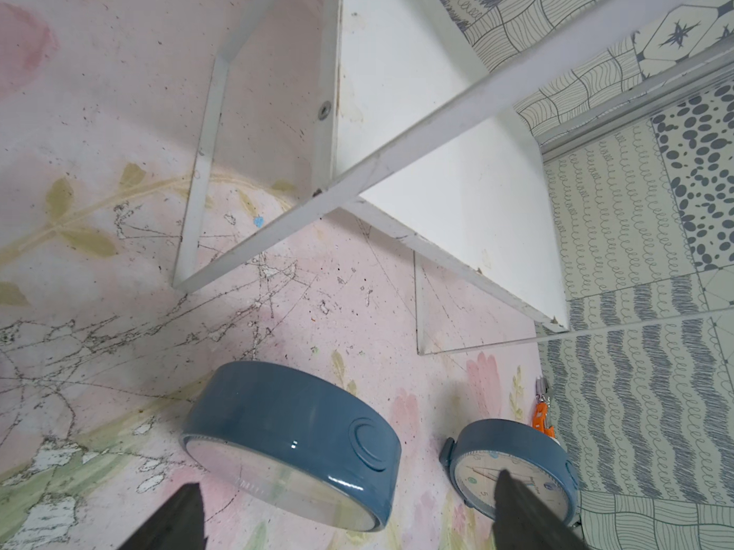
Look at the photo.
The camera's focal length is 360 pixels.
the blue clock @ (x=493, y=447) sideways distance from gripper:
0.144 m right
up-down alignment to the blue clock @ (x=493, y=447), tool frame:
0.198 m down
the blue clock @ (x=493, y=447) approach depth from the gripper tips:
0.196 m
